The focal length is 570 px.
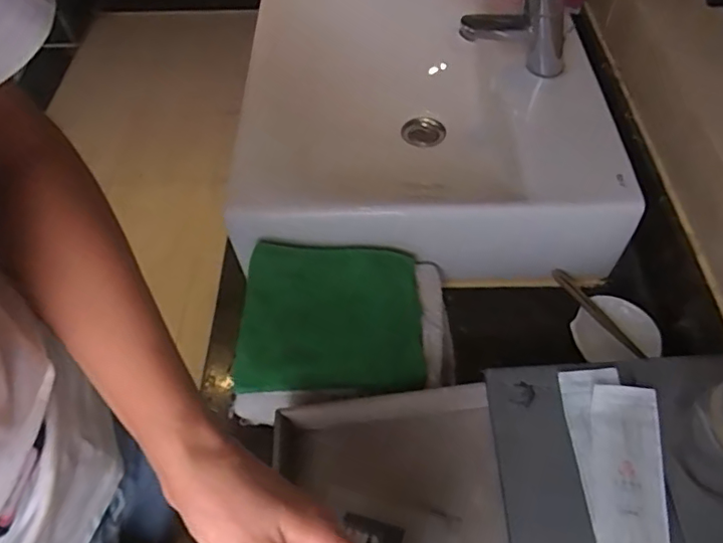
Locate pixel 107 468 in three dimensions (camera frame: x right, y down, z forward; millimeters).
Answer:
(-166, 128, 400)

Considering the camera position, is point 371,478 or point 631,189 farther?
point 631,189

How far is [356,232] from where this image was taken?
609mm

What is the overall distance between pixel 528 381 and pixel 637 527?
12.7 cm

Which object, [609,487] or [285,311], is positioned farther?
[285,311]

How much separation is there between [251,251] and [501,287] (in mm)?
298

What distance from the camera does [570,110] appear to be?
67.9cm

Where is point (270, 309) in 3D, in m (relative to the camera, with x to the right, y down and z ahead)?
(-0.085, 0.035, 0.551)

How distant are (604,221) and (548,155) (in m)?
0.132

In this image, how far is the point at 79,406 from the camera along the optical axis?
38.7cm

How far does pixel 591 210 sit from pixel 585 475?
27.4 centimetres

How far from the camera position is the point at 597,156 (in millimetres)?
631

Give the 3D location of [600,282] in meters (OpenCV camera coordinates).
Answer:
(0.296, 0.013, 0.678)

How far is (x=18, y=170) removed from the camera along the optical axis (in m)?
0.303

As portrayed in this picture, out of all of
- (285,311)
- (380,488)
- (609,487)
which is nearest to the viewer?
(609,487)

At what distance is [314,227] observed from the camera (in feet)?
1.966

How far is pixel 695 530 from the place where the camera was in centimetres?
39.4

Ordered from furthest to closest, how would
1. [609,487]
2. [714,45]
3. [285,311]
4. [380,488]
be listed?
[714,45] → [285,311] → [380,488] → [609,487]

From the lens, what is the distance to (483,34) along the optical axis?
0.668 m

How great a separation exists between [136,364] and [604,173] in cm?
51.7

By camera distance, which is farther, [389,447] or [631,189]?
[631,189]

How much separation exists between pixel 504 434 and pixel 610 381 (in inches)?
3.78

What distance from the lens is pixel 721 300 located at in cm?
53.3
